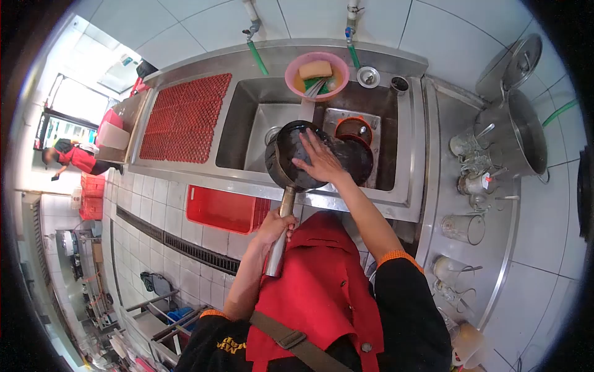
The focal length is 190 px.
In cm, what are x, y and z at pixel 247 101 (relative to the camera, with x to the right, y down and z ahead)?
(-24.9, -42.2, 78.4)

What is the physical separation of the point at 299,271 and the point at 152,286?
8.127 ft

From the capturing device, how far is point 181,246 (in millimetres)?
1640

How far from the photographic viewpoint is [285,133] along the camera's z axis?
56.1 cm

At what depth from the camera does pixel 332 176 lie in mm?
484

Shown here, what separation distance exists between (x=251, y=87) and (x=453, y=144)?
2.881ft

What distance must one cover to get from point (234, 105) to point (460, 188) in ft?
3.077

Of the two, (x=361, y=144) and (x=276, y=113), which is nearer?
(x=361, y=144)

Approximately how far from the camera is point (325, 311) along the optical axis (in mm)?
230

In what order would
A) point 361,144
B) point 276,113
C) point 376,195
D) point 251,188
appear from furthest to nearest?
point 276,113
point 361,144
point 251,188
point 376,195

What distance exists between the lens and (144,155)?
76.8cm

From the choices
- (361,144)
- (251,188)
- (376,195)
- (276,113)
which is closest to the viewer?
(376,195)

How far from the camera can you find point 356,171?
30.10 inches

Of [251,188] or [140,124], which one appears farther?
[140,124]

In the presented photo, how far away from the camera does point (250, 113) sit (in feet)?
2.732

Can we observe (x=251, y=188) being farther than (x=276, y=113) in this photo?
No

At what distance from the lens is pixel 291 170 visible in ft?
1.860

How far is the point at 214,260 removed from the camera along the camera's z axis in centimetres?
157.0

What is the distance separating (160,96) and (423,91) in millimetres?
1331

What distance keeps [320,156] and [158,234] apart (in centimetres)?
218.0

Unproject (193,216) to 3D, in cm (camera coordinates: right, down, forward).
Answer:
(-86.3, 18.7, 134.7)

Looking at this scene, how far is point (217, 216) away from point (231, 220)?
116 millimetres

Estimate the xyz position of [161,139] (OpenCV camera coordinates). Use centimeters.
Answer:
(-72.1, -27.8, 75.4)
